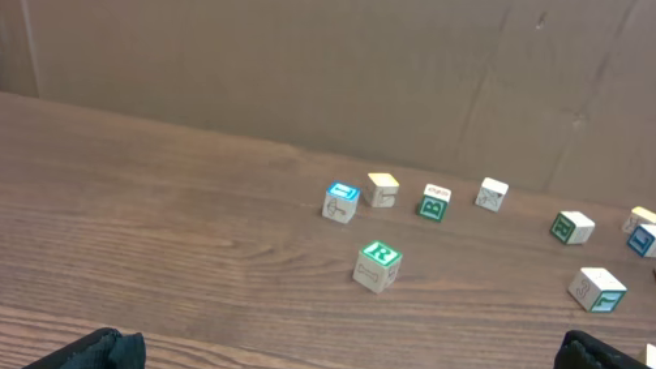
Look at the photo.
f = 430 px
Operator: Estimate depth: the point at 211,73.
Robot: 60.4 cm
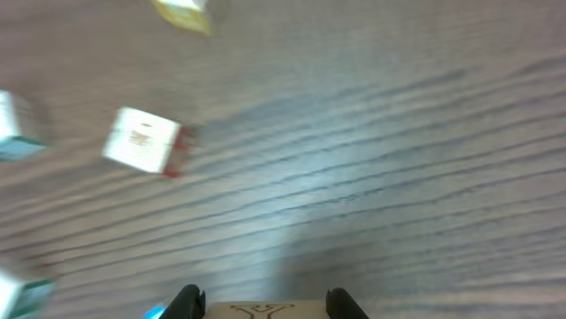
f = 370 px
Operator: Estimate depth: the point at 294,152.
Robot: 21.6 cm
